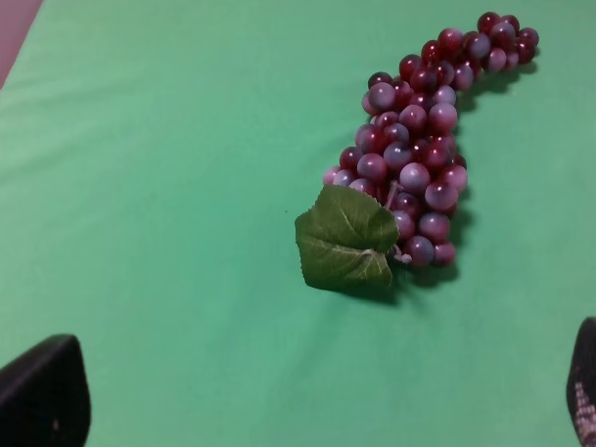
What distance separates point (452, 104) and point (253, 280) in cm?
18.9

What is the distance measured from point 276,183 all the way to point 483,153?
0.154 metres

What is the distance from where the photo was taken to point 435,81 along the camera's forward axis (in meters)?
0.424

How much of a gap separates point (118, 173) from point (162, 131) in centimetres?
4.7

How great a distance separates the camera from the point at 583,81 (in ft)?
1.559

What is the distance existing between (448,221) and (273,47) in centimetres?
21.9

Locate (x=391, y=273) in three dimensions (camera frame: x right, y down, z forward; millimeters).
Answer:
(61, 32, 384)

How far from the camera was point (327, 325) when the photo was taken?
14.40 inches

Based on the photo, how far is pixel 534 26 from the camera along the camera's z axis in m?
0.507

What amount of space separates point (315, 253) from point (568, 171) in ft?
0.664

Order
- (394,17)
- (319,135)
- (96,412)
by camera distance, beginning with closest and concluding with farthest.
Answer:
(96,412), (319,135), (394,17)

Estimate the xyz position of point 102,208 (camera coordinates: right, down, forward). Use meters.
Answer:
(-0.133, -0.010, 0.405)

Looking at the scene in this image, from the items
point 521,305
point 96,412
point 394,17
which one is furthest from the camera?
point 394,17

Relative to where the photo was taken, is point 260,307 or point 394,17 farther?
point 394,17

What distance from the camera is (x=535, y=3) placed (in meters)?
0.522

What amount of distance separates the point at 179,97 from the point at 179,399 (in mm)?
230

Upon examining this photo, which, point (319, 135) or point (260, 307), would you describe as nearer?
point (260, 307)

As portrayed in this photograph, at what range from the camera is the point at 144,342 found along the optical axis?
358 millimetres

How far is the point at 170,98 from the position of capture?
45.7 cm

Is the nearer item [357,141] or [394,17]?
[357,141]

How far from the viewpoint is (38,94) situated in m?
0.455

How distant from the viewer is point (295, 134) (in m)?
0.442

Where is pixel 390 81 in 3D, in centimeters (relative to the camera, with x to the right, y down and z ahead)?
(6.8, -10.4, 43.7)
